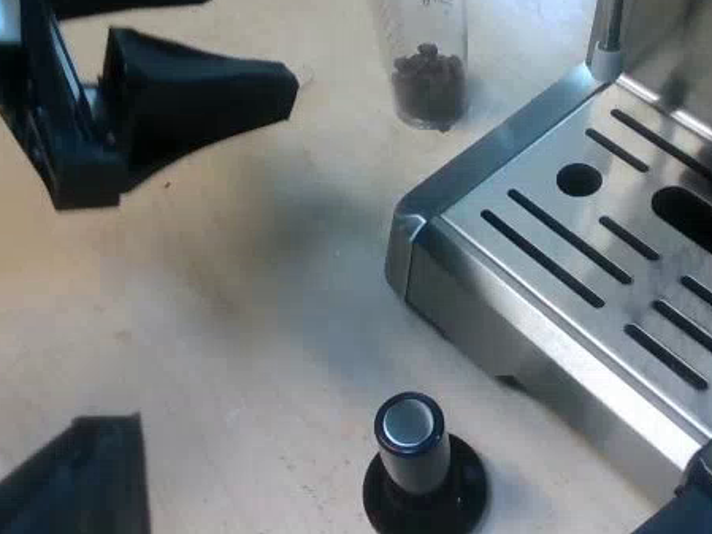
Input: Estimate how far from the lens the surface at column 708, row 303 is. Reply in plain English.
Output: The distance between the lens and the surface at column 708, row 303 is 36.0 cm.
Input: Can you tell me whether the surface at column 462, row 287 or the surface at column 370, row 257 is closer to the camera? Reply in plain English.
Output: Between the surface at column 370, row 257 and the surface at column 462, row 287, the nearer to the camera turns out to be the surface at column 462, row 287.
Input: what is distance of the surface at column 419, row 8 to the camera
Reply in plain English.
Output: The surface at column 419, row 8 has a depth from the camera of 43.8 cm.
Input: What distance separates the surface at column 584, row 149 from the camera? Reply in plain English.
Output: The camera's distance to the surface at column 584, row 149 comes out to 41.2 cm.
